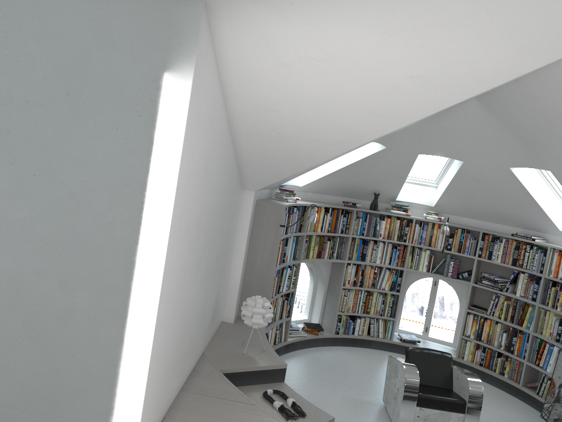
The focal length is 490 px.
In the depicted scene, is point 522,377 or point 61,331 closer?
point 61,331

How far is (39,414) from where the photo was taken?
9.13ft

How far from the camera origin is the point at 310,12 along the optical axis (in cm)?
253

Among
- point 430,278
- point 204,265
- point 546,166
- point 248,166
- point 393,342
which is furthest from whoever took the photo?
point 430,278

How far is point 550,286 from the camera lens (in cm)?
622

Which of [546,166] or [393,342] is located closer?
[546,166]

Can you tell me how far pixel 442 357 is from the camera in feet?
18.0

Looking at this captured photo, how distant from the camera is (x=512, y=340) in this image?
6524 mm

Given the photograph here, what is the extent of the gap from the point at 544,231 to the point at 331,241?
288 cm

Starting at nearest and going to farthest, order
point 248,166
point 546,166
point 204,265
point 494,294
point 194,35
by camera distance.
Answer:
1. point 194,35
2. point 204,265
3. point 248,166
4. point 546,166
5. point 494,294

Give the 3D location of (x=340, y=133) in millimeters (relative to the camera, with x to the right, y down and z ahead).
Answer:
(451, -478, 3688)

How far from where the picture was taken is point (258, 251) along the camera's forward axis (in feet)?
18.3

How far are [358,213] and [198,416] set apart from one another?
174 inches

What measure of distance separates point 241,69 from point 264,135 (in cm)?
90

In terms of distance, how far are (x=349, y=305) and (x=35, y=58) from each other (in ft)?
18.4

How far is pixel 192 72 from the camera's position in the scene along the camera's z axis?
261 centimetres

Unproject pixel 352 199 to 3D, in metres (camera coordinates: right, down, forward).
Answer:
(1.07, 0.04, 7.33)

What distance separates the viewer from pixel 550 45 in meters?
2.44

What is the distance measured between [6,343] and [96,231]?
846mm

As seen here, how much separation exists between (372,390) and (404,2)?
484 cm

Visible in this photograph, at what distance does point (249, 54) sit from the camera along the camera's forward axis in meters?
2.96

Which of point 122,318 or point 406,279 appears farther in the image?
point 406,279

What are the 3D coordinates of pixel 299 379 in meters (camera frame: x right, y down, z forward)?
(0.22, 2.20, 5.83)
